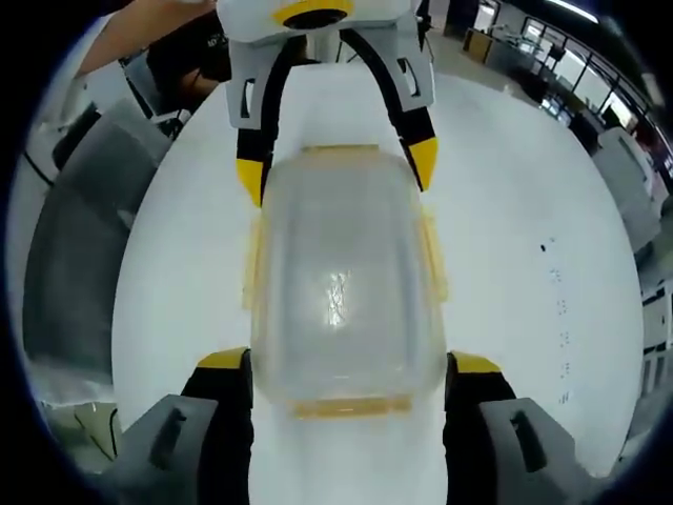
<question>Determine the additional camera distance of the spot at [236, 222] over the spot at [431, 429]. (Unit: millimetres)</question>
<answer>Estimated 75 mm.</answer>
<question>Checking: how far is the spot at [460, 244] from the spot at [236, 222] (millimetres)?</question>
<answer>roughly 238 mm</answer>
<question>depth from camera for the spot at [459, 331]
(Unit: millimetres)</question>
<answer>The depth is 178 mm.</answer>
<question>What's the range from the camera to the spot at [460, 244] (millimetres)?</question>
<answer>It's roughly 210 mm from the lens.</answer>
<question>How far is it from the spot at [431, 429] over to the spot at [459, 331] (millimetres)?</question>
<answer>They're about 97 mm apart.</answer>
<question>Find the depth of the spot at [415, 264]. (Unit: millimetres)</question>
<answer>Somewhere near 167 mm.</answer>
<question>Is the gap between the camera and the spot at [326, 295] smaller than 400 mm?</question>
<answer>Yes.</answer>
